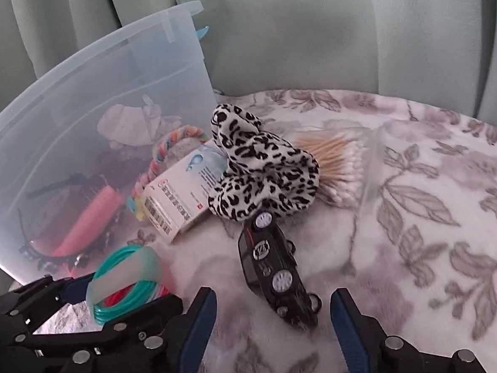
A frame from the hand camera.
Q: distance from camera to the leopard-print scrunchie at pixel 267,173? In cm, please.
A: 15.0 cm.
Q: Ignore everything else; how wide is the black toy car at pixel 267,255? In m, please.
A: 0.026 m.
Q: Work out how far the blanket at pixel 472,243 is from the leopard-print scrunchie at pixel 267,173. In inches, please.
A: 5.4 in.
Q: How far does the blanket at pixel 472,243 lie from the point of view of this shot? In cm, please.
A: 12.6 cm.
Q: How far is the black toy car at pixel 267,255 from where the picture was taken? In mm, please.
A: 128 mm.
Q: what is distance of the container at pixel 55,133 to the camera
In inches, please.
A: 5.0 in.
